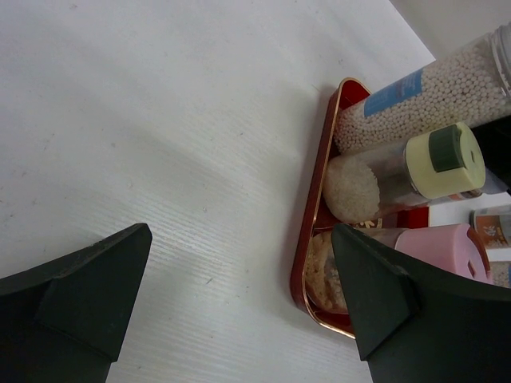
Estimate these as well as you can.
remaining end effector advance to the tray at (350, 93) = 20.0 centimetres
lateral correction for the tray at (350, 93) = Right
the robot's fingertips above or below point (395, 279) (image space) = Above
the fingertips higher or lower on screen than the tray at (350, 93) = Lower
